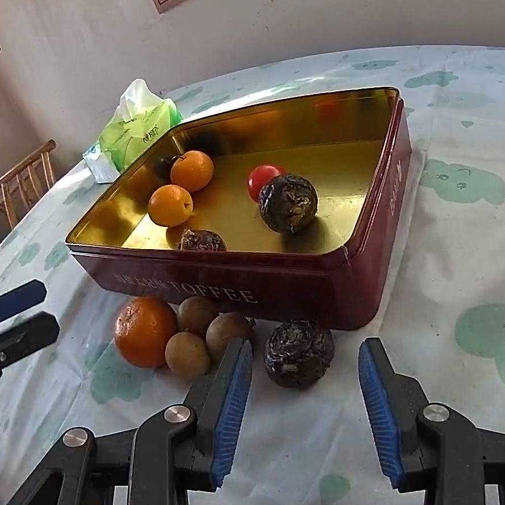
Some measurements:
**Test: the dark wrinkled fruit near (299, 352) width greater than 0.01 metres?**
yes

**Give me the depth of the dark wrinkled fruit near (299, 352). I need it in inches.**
5.5 inches

